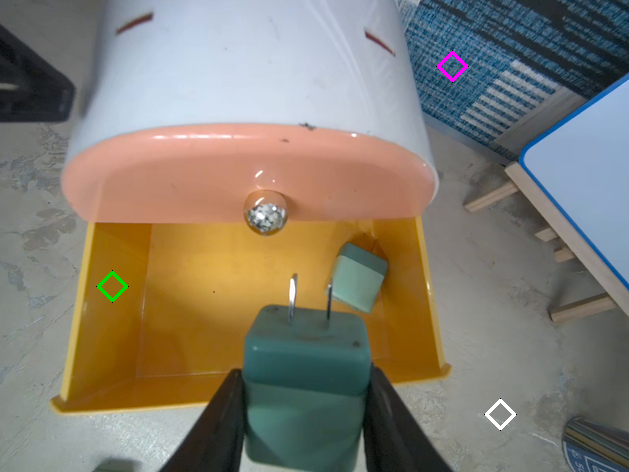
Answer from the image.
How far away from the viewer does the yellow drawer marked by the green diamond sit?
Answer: 17.6 cm
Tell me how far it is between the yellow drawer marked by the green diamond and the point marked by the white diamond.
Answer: 44.7 cm
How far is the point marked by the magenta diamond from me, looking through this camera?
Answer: 39.2 cm
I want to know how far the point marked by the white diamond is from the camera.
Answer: 34.5 cm
